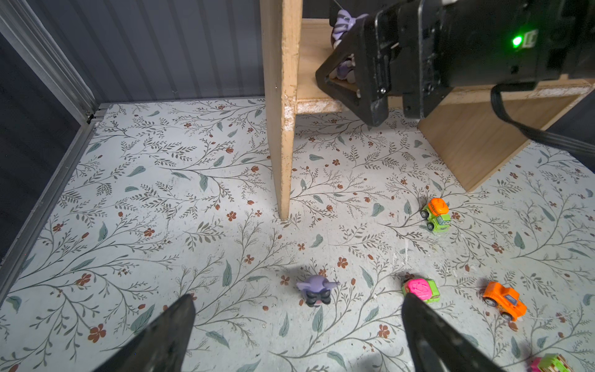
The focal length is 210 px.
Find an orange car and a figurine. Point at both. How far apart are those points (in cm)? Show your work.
Orange car: at (500, 296), depth: about 29.4 cm
Figurine: at (317, 287), depth: about 25.7 cm
Offset in the image plane: about 26.5 cm
Depth offset = 29.4 - 25.7 = 3.7 cm
Distance = sqrt(offset in the image plane^2 + depth offset^2) = sqrt(26.5^2 + 3.7^2) = 26.8 cm
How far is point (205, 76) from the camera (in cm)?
53.5
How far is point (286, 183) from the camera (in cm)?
28.4
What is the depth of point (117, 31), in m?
0.436
